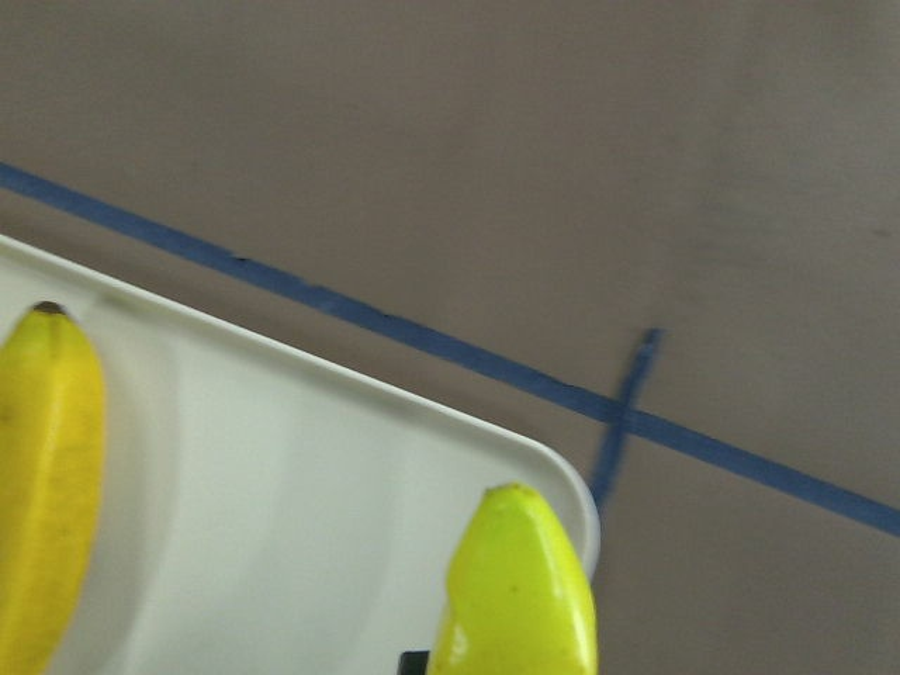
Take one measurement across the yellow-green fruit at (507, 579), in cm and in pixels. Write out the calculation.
Physical size ≈ 3.1 cm
Endpoints: (447, 579), (587, 579)
Size in pixels = 587 − 447 = 140 px
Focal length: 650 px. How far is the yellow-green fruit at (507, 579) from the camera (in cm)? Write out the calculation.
Depth = focal length × physical size / size in pixels = 650 × 3.1 / 140 = 14.4 cm
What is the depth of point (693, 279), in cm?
25.4
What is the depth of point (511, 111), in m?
0.27
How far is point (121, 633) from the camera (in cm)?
24.7
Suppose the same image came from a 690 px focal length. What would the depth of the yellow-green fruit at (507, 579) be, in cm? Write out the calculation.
Depth = focal length × physical size / size in pixels = 690 × 3.1 / 140 = 15.3 cm
